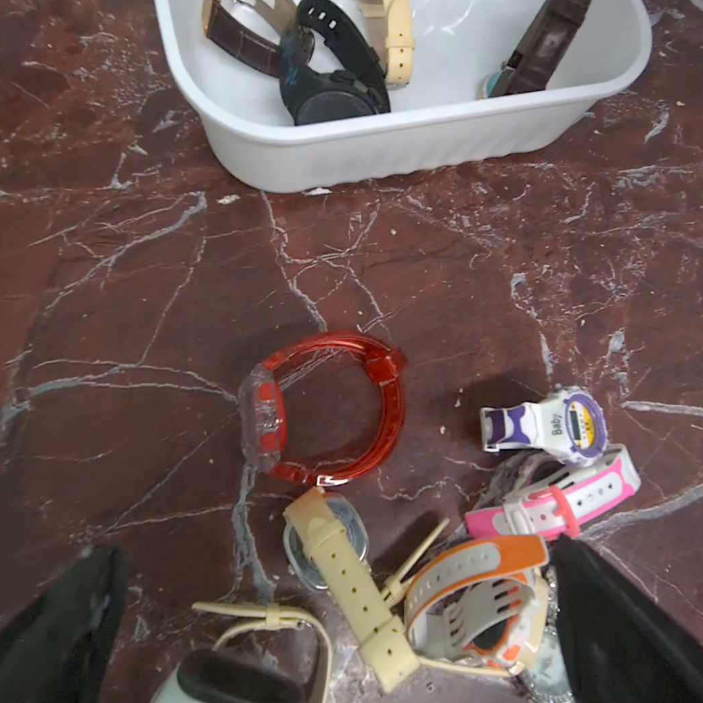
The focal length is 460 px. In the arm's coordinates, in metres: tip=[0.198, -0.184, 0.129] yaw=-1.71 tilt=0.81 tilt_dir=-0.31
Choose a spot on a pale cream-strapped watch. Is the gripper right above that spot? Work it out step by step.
Pale cream-strapped watch: pixel (336, 547)
Spot straight below the gripper: (295, 516)
Gap right in the picture ≈ 0.016 m
Gap up in the picture ≈ -0.010 m
Picture right, in the arm's axes = (cos(yaw), sin(yaw)) = (cos(-1.71), sin(-1.71)) = (-0.139, -0.990)
Picture up, in the arm's axes = (-sin(yaw), cos(yaw)) = (0.990, -0.139)
Move = gap right × picture right + gap up × picture up = 0.016 × (-0.139, -0.990) + (-0.010) × (0.990, -0.139) = (-0.012, -0.014) m
Goal = tip + move = (0.198, -0.184) + (-0.012, -0.014) = (0.186, -0.198) m
Length of the move = √((-0.012)² + (-0.014)²) = 0.018 m
Lined up (within 0.02 m)? 0.018 < 0.02, so yes
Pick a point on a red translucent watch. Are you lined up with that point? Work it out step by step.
Red translucent watch: pixel (329, 414)
Spot straight below the gripper: (295, 516)
Gap right in the picture ≈ 0.017 m
Gap up in the picture ≈ 0.041 m
Picture right, in the arm's axes = (cos(yaw), sin(yaw)) = (cos(-1.71), sin(-1.71)) = (-0.139, -0.990)
Picture up, in the arm's axes = (-sin(yaw), cos(yaw)) = (0.990, -0.139)
Move = gap right × picture right + gap up × picture up = 0.017 × (-0.139, -0.990) + 0.041 × (0.990, -0.139) = (0.038, -0.023) m
Goal = tip + move = (0.198, -0.184) + (0.038, -0.023) = (0.236, -0.207) m
Length of the move = √(0.038² + (-0.023)²) = 0.044 m
Lined up (within 0.02 m)? 0.044 ≥ 0.02, so no
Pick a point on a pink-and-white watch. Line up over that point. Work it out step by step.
Pink-and-white watch: pixel (561, 497)
Spot straight below the gripper: (295, 516)
Gap right in the picture ≈ 0.108 m
Gap up in the picture ≈ 0.007 m
Picture right, in the arm's axes = (cos(yaw), sin(yaw)) = (cos(-1.71), sin(-1.71)) = (-0.139, -0.990)
Picture up, in the arm's axes = (-sin(yaw), cos(yaw)) = (0.990, -0.139)
Move = gap right × picture right + gap up × picture up = 0.108 × (-0.139, -0.990) + 0.007 × (0.990, -0.139) = (-0.008, -0.108) m
Goal = tip + move = (0.198, -0.184) + (-0.008, -0.108) = (0.190, -0.292) m
Length of the move = √((-0.008)² + (-0.108)²) = 0.108 m
Lined up already (within 0.02 m)? 0.108 ≥ 0.02, so no
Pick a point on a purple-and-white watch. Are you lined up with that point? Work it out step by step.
Purple-and-white watch: pixel (561, 423)
Spot straight below the gripper: (295, 516)
Gap right in the picture ≈ 0.113 m
Gap up in the picture ≈ 0.035 m
Picture right, in the arm's axes = (cos(yaw), sin(yaw)) = (cos(-1.71), sin(-1.71)) = (-0.139, -0.990)
Picture up, in the arm's axes = (-sin(yaw), cos(yaw)) = (0.990, -0.139)
Move = gap right × picture right + gap up × picture up = 0.113 × (-0.139, -0.990) + 0.035 × (0.990, -0.139) = (0.019, -0.117) m
Goal = tip + move = (0.198, -0.184) + (0.019, -0.117) = (0.217, -0.301) m
Length of the move = √(0.019² + (-0.117)²) = 0.119 m
Lined up (within 0.02 m)? 0.119 ≥ 0.02, so no
